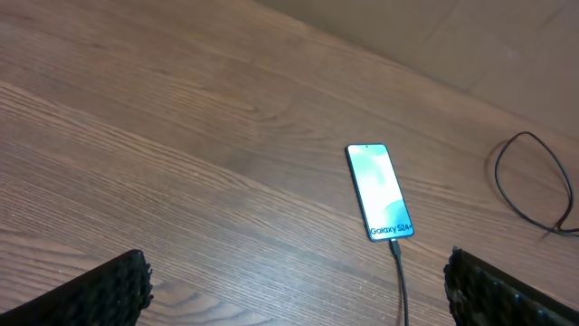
- Along the gripper's pointing direction, how far is the fingertip plane from the phone? I need it in inches.
- Approx. 12.1 inches.
- Lateral offset, tool tip to the phone? I need it in inches.
- Right: 5.6 inches.
